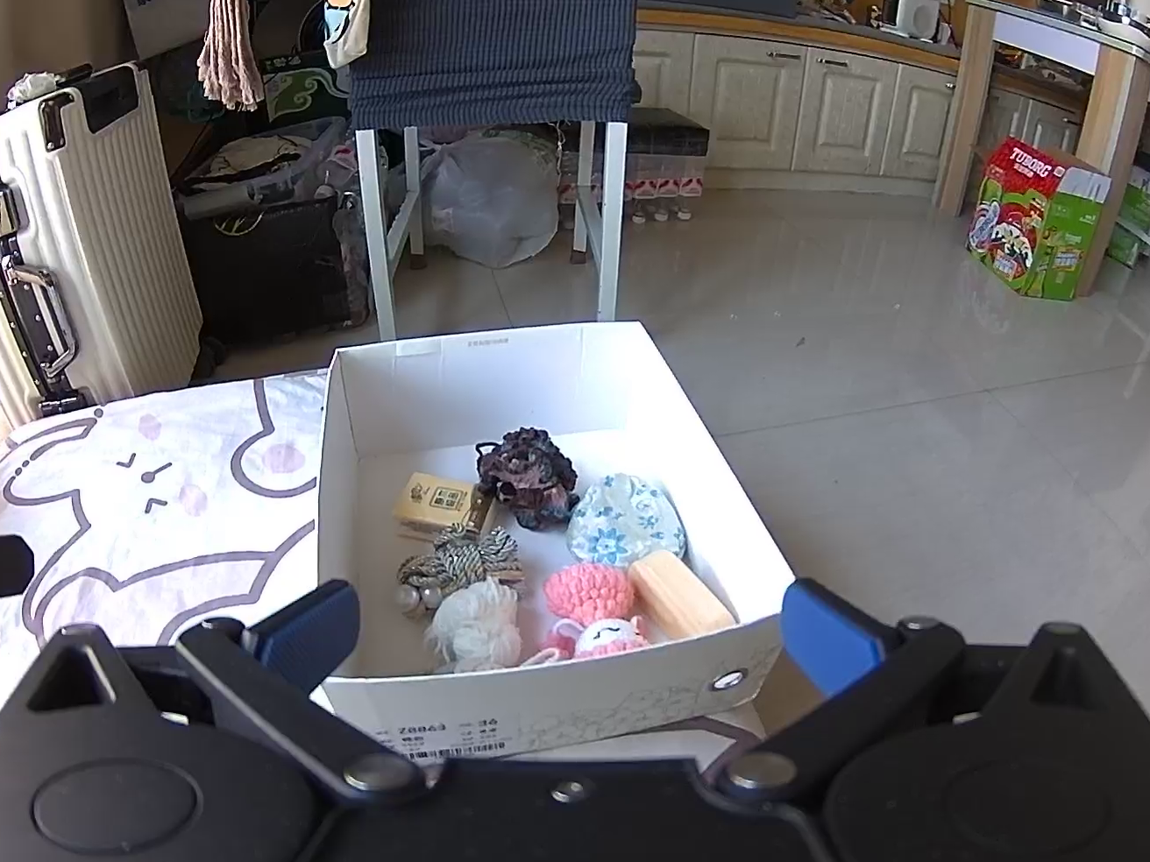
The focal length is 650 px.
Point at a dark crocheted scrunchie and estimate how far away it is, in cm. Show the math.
Position in the image: (526, 474)
Endpoints: (526, 426), (528, 530)
Apparent size = sqrt((528 - 526)^2 + (530 - 426)^2) = 104 px
True size: about 8.2 cm
Depth = focal length * true size / apparent size = 650 * 8.2 / 104 = 51.2 cm
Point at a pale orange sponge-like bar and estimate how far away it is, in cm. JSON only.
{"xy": [680, 590], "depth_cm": 42.5}
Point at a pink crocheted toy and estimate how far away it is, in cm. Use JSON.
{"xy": [592, 609], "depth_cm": 41.7}
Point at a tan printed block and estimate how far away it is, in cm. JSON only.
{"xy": [436, 505], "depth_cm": 49.8}
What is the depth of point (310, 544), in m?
0.494
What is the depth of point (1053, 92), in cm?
168.8
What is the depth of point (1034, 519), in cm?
76.0
